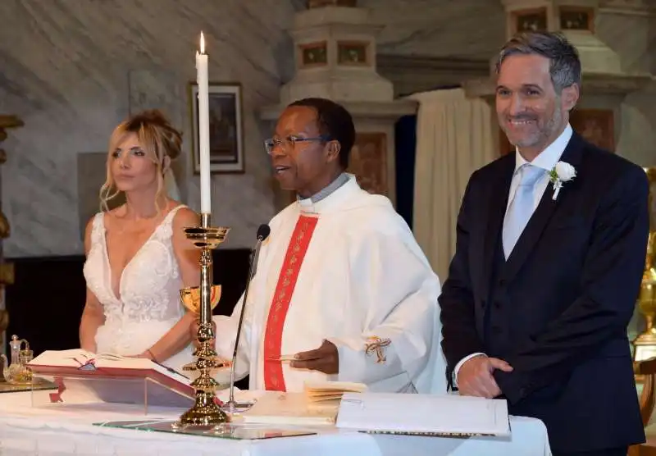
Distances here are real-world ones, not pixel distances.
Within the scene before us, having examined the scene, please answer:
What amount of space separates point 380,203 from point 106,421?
143cm

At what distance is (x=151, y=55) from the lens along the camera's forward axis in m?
9.21

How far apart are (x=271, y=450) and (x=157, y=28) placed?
21.7 ft

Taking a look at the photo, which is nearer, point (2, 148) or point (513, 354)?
point (513, 354)

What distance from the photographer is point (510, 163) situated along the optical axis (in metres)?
3.72

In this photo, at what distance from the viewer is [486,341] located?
11.7 feet

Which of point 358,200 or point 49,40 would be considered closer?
point 358,200

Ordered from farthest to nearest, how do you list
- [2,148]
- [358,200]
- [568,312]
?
[2,148], [358,200], [568,312]

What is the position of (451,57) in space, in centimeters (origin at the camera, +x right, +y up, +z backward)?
(98, 136, -1017)

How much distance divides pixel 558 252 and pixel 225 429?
100cm

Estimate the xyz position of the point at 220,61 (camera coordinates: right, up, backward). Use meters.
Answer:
(-0.79, 1.22, -9.44)

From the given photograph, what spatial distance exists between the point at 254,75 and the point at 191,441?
21.9 ft

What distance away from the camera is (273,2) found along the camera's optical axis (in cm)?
959

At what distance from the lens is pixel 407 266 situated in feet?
13.9

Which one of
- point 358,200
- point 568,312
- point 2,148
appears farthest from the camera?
point 2,148

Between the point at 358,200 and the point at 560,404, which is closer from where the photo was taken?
the point at 560,404

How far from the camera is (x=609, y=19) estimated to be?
9.62m

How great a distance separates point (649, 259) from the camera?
6.82m

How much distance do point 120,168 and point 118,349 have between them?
0.76 metres

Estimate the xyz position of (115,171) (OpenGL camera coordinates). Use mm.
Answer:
(-877, 235, -5281)

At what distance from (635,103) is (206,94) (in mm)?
6745

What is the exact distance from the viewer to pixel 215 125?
940cm

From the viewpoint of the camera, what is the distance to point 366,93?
9.30 m
